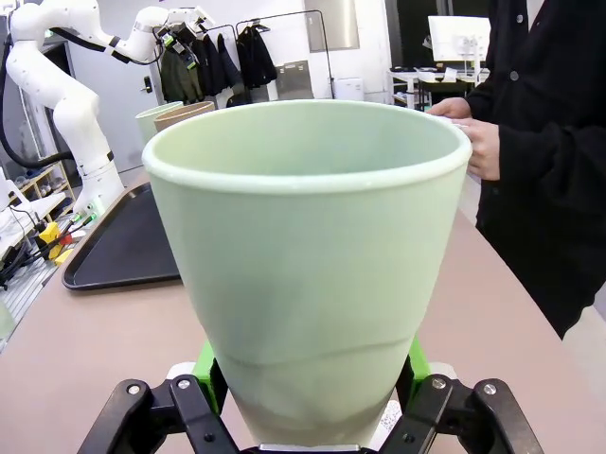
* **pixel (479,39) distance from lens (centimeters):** 230.1
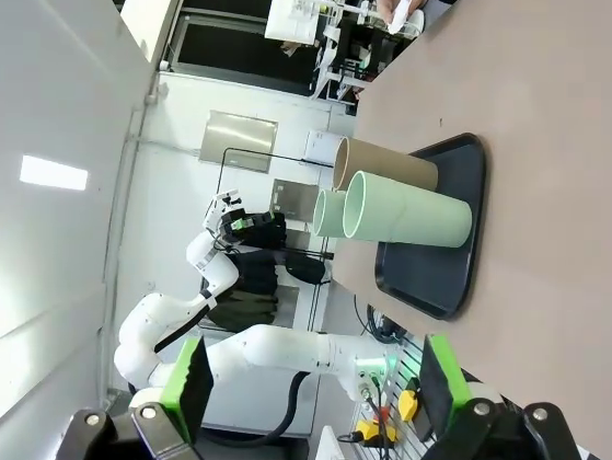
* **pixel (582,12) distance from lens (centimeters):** 30.2
